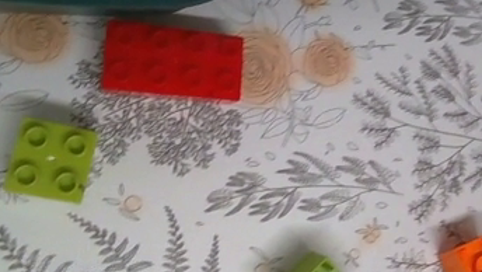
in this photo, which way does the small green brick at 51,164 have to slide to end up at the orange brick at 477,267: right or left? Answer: Right.
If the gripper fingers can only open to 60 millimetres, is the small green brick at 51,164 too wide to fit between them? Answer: No.
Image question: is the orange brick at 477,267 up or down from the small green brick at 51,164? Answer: Down.
